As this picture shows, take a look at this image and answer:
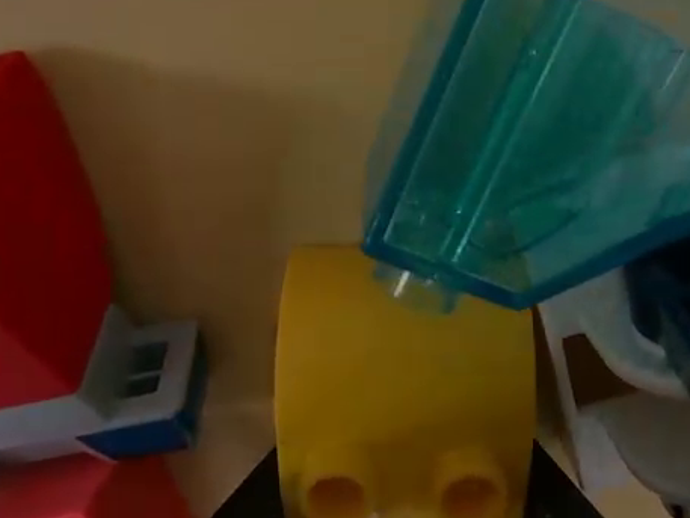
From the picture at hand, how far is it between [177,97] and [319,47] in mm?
20

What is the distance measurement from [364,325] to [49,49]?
5.4cm

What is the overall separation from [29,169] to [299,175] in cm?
3.2

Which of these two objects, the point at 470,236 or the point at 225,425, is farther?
the point at 225,425

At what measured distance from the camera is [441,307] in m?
0.07

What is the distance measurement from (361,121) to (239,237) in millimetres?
24

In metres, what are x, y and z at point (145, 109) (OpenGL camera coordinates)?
(-0.026, 0.020, -0.080)

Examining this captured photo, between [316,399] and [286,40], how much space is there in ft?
0.15

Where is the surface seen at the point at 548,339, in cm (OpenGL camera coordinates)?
(2.8, -1.1, -7.7)

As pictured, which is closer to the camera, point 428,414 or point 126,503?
point 428,414

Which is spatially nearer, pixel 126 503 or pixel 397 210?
pixel 397 210

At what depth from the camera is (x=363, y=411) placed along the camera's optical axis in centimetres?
7.0

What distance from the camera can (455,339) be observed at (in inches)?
2.74

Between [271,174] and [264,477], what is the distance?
41 millimetres

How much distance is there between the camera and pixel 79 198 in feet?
0.27

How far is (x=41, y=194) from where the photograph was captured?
2.91 inches

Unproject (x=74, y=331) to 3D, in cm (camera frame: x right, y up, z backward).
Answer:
(-3.2, -0.9, -7.4)

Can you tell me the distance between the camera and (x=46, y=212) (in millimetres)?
74

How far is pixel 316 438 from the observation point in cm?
7.1

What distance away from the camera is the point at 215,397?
0.09 metres

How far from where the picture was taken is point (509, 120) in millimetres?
56
